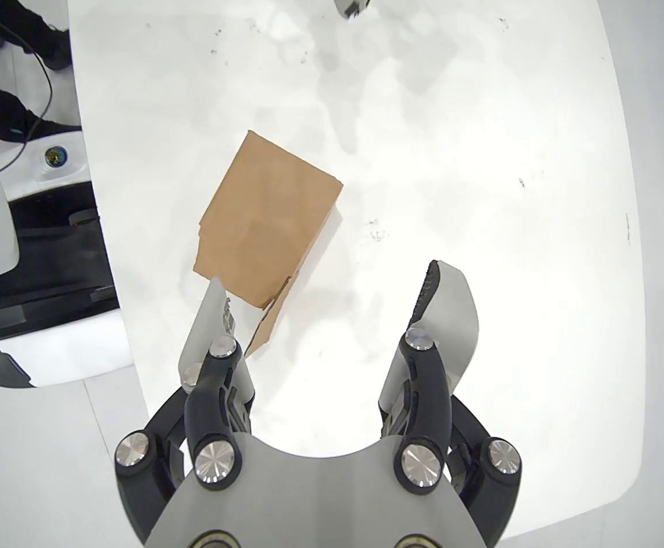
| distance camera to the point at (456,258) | 30.0 centimetres |
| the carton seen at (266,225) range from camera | 20.7 centimetres |
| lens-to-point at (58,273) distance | 60.7 centimetres |
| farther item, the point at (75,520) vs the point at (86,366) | the point at (75,520) |
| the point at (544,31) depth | 28.4 centimetres |
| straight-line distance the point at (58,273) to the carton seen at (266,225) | 70.4 centimetres |
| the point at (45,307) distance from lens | 62.7 centimetres |
